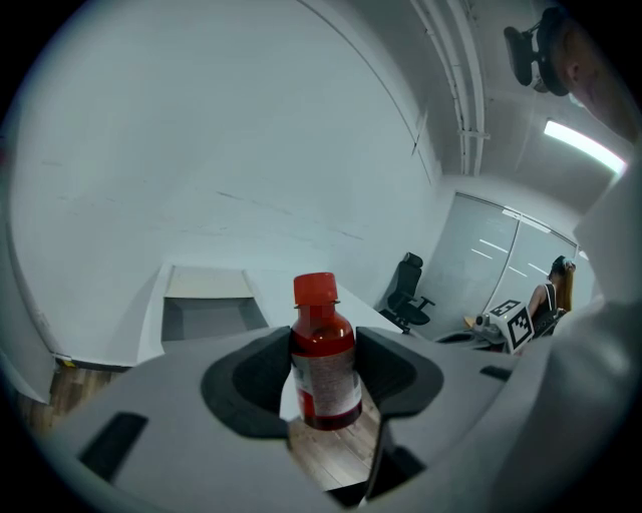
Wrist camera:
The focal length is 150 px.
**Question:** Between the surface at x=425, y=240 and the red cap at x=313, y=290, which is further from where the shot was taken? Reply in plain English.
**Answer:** Depth comparison of the red cap at x=313, y=290 and the surface at x=425, y=240: the farther is the surface at x=425, y=240.

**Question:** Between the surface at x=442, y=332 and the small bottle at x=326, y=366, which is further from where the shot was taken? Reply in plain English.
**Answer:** Depth comparison of the small bottle at x=326, y=366 and the surface at x=442, y=332: the farther is the surface at x=442, y=332.

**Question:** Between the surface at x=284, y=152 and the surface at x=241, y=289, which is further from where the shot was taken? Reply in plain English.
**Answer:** Depth comparison of the surface at x=241, y=289 and the surface at x=284, y=152: the farther is the surface at x=284, y=152.

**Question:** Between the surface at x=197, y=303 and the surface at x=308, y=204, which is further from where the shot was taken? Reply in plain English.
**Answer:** Depth comparison of the surface at x=308, y=204 and the surface at x=197, y=303: the farther is the surface at x=308, y=204.

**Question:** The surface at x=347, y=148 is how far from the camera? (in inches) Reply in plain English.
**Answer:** From where the picture was taken, the surface at x=347, y=148 is about 27.9 inches away.

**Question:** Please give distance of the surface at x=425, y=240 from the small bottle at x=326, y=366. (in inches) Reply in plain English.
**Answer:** The surface at x=425, y=240 and the small bottle at x=326, y=366 are 101.0 inches apart.

